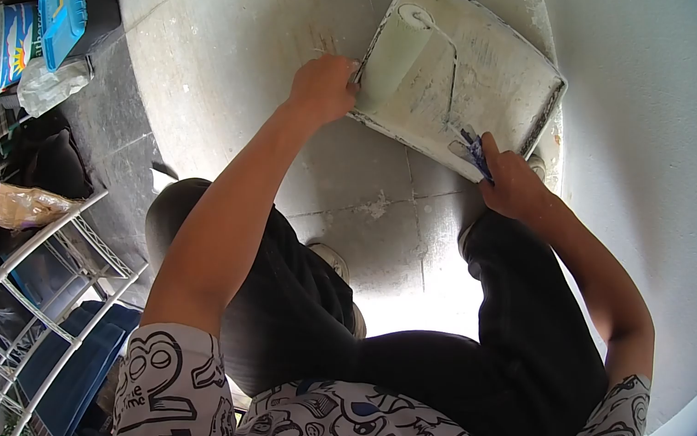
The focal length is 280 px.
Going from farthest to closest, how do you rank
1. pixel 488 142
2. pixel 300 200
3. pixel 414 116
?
pixel 300 200 → pixel 414 116 → pixel 488 142

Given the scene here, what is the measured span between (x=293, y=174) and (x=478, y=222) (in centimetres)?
40.0

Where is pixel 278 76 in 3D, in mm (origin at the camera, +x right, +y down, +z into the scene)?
(-135, -274, 487)

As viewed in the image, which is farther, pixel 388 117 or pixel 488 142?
pixel 388 117

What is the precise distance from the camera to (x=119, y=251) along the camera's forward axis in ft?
2.98

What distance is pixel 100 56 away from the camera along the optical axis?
0.48m

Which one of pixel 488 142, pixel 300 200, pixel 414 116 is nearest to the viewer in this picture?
pixel 488 142

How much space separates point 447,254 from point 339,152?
35.1cm

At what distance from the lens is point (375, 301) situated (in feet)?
2.51

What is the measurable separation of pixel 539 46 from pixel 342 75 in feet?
1.37

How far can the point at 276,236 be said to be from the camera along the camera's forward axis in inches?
13.66

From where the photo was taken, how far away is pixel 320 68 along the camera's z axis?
31.8 centimetres

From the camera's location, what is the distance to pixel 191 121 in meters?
0.56

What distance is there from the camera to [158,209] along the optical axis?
27.7 centimetres

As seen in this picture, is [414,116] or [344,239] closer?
[414,116]

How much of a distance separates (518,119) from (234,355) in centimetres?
60.8

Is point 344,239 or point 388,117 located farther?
point 344,239

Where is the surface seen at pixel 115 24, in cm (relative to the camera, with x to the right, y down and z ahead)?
(-60.8, -49.6, 41.1)

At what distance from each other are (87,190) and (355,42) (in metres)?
1.08

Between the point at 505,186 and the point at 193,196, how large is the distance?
0.39 metres

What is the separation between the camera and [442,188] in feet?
1.86

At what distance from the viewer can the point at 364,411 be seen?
0.729 ft

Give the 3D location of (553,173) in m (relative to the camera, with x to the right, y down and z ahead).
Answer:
(0.464, -0.090, 0.506)
